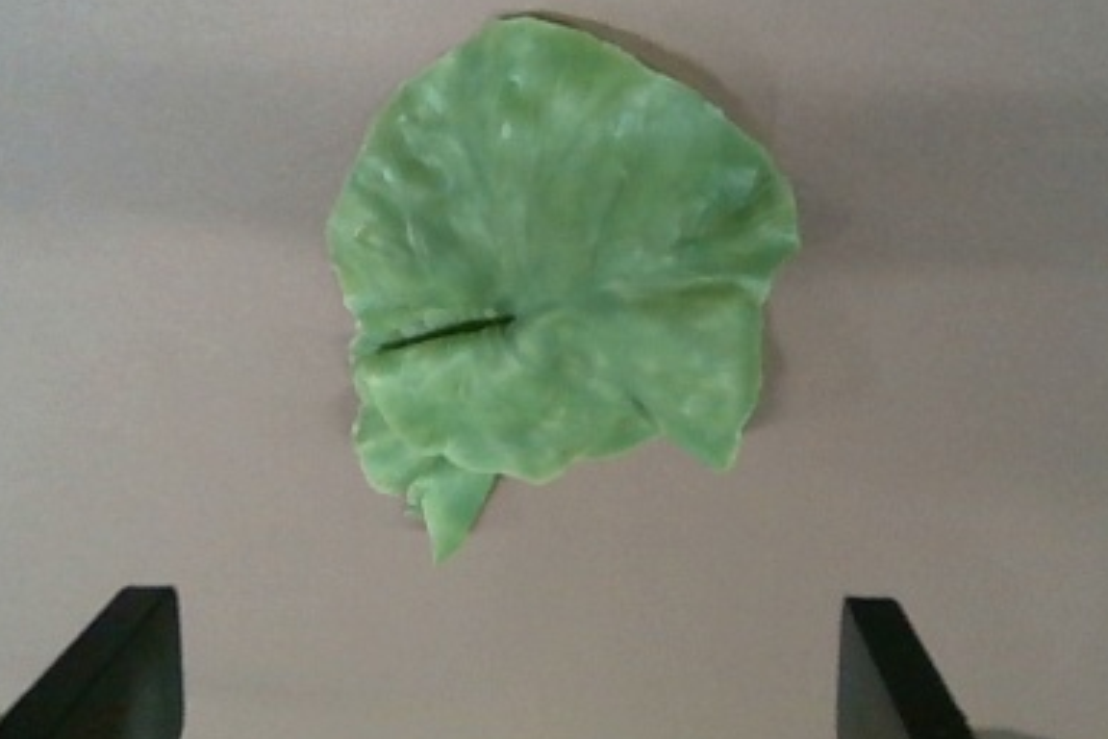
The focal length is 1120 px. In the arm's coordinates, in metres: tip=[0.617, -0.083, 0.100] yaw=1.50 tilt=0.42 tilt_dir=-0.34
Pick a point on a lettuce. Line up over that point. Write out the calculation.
Lettuce: at (561, 281)
Where the gripper would land: (584, 312)
Error right in the image ≈ -0.005 m
Error up in the image ≈ 0.007 m
Image right, in the arm's axes = (cos(yaw), sin(yaw)) = (cos(1.50), sin(1.50)) = (0.071, 0.997)
Image up, in the arm's axes = (-sin(yaw), cos(yaw)) = (-0.997, 0.071)
Move = error right · image right + error up · image up = -0.005 · (0.071, 0.997) + 0.007 · (-0.997, 0.071) = (-0.007, -0.004) m
Goal = tip + move = (0.617, -0.083) + (-0.007, -0.004) = (0.610, -0.087) m
Distance to move = √((-0.007)² + (-0.004)²) = 0.008 m
Already lined up (within 0.02 m)? 0.008 < 0.02, so yes
